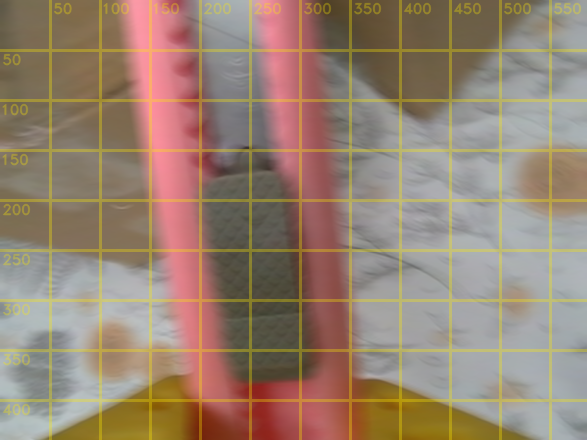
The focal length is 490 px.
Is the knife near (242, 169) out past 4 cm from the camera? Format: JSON {"answer": true}
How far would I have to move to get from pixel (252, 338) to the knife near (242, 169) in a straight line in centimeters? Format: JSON {"answer_cm": 2.5}
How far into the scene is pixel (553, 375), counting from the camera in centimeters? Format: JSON {"answer_cm": 24.5}
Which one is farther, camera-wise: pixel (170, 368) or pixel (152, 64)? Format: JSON {"answer": "pixel (170, 368)"}
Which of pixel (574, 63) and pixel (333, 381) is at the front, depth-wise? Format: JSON {"answer": "pixel (333, 381)"}
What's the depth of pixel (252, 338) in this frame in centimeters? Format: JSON {"answer_cm": 7.4}
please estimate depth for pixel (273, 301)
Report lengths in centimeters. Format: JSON {"answer_cm": 7.3}
